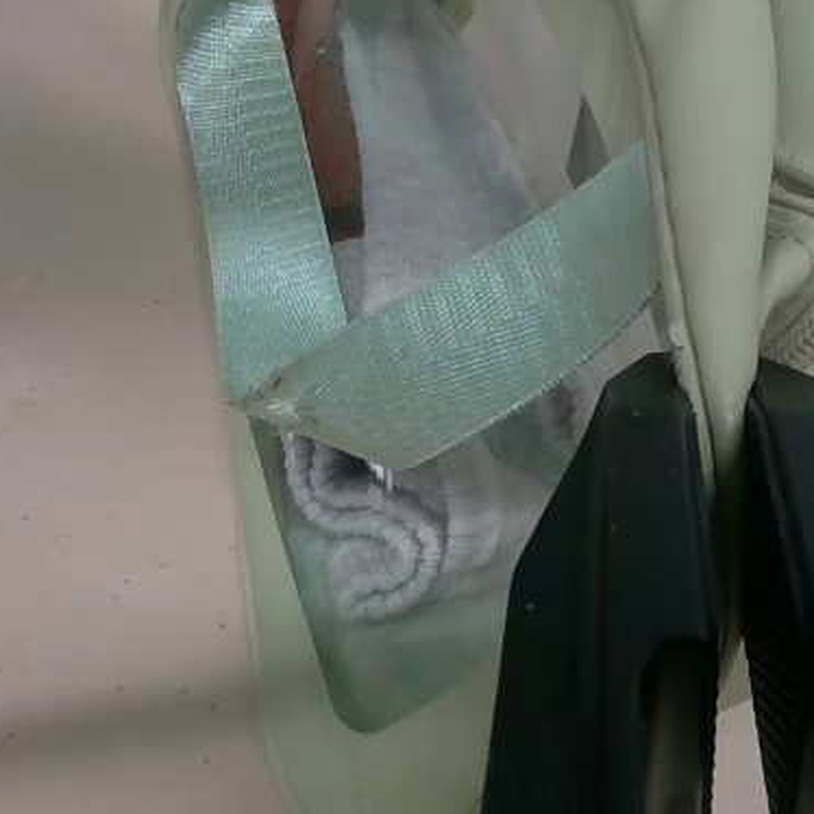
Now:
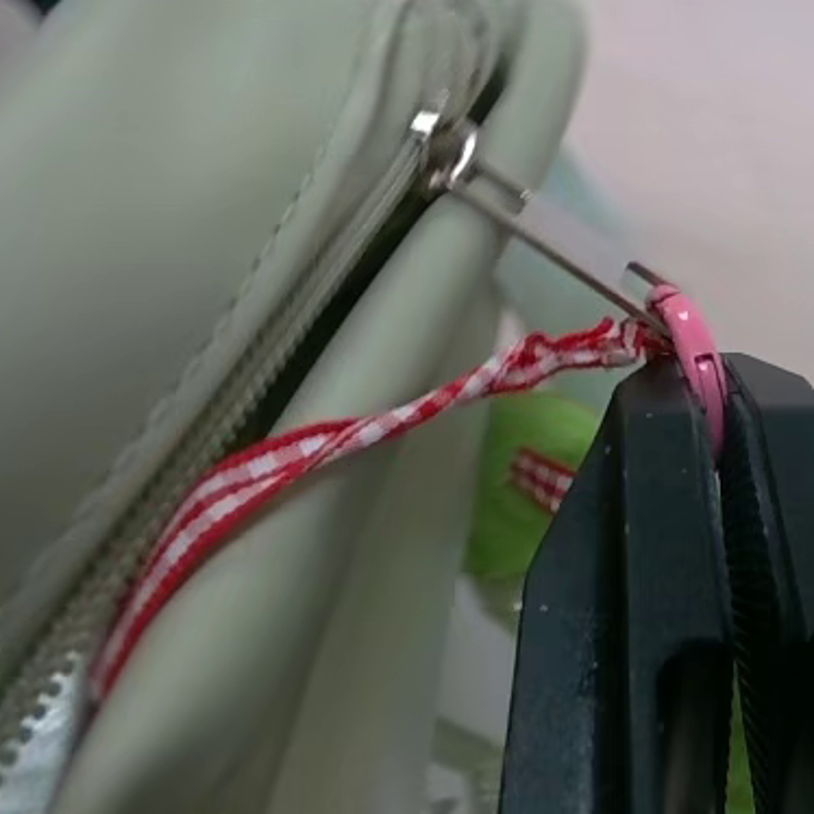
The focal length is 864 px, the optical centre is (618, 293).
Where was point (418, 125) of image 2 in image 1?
out of view
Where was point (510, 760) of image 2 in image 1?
on the gripper
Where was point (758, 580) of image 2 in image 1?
on the gripper
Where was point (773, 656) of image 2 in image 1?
on the gripper
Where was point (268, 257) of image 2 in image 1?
out of view
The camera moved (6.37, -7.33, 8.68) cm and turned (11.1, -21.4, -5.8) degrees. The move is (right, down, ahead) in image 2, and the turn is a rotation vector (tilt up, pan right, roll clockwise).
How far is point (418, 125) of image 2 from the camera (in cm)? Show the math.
In image 1: out of view, so can't triangulate
Depth by eye ≈ 10.4 cm
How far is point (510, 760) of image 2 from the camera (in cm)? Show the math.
In image 1: it moves with the camera, so can't triangulate
Depth by eye ≈ 5.6 cm
